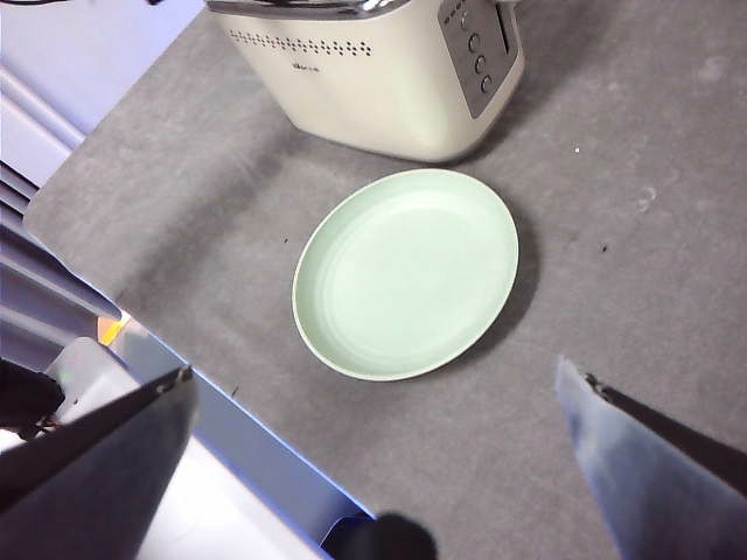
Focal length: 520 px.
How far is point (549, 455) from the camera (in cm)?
34.6
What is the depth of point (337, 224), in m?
0.495
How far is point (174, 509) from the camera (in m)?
0.437
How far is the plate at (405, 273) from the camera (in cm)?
43.1
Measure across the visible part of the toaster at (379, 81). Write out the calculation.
True span ~ 24.6 cm
Edges: (263, 81), (517, 81)
Apparent span = 517 - 263 = 254 px
